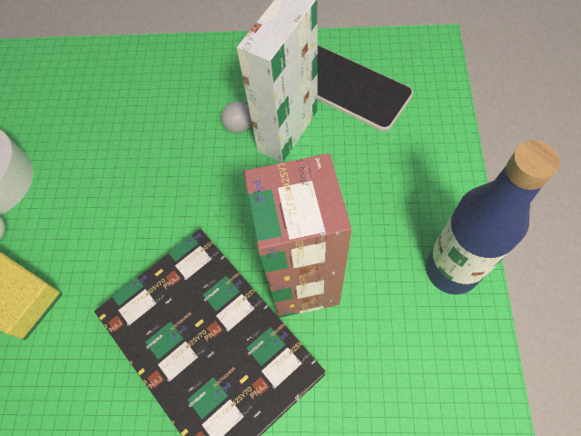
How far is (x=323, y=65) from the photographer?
66.6 cm

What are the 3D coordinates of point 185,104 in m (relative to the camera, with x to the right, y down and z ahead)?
(-0.142, -0.153, 0.660)

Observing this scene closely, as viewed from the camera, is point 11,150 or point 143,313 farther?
point 11,150

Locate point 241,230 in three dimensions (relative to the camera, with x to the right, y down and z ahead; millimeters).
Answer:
(-57, 14, 578)

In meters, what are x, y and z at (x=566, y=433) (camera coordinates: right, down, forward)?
(0.718, 0.560, 1.270)

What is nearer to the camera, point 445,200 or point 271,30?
point 271,30

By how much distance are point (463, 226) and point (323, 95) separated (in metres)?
0.303

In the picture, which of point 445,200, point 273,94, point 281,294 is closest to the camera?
point 281,294

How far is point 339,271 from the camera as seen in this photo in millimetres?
427

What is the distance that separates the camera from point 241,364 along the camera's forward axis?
48.4 cm

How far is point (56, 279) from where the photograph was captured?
1.848 ft

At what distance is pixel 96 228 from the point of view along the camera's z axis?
58.8 cm

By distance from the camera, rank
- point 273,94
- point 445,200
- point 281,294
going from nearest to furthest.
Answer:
point 281,294, point 273,94, point 445,200

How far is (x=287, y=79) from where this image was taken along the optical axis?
505 millimetres

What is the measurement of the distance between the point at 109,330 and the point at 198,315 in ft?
0.305

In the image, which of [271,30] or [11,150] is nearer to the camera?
[271,30]

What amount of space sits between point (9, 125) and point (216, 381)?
45.6 centimetres

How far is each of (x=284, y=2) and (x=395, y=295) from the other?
325 mm

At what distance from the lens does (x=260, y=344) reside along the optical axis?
0.492 meters

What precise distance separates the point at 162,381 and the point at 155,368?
1.4 cm

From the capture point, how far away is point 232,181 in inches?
23.87

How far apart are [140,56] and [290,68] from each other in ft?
0.996

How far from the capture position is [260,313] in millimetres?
505
